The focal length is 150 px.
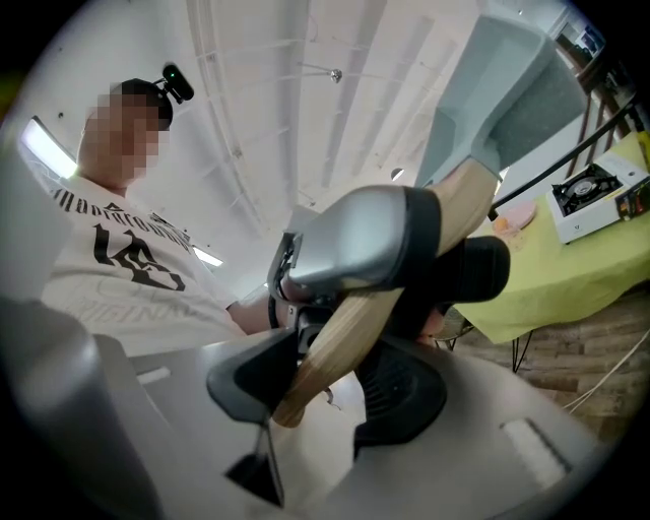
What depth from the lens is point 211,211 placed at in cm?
260.4

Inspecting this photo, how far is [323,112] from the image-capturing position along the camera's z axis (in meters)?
2.666

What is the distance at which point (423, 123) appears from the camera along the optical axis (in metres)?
4.623

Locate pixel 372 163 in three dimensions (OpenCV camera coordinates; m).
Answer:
(1.765, -3.597, 5.638)

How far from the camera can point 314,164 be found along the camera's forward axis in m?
4.115

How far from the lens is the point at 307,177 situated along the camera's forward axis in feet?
14.543

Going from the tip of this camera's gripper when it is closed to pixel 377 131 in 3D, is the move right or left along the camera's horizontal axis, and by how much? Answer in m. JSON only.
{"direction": "right", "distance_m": 1.556}

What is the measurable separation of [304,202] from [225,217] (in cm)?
256.0

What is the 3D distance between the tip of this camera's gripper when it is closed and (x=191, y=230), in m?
3.648

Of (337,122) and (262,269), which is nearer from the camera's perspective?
(337,122)

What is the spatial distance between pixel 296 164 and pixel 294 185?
2.479 feet

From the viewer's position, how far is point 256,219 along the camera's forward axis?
12.416 ft

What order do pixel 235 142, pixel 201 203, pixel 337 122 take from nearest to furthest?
pixel 235 142, pixel 201 203, pixel 337 122

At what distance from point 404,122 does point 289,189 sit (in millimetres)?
4846

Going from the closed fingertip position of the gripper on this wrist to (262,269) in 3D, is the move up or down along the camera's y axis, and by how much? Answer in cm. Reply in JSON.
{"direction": "down", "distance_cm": 50.5}

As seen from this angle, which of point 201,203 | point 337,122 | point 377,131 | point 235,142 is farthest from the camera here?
point 377,131

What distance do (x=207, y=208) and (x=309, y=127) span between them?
2734 millimetres

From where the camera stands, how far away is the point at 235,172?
221.0 cm

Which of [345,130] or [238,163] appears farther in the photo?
[345,130]

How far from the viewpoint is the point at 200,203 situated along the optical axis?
7.403ft

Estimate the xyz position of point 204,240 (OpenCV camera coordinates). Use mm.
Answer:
(-2854, -251, 2955)

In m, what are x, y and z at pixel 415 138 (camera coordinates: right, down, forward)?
(4.000, -5.180, 5.549)

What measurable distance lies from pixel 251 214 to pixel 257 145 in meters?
1.651

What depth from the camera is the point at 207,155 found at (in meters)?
1.734

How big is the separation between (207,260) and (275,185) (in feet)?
7.823

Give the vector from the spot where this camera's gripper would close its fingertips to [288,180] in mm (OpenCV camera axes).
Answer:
(-1064, -1955, 3724)
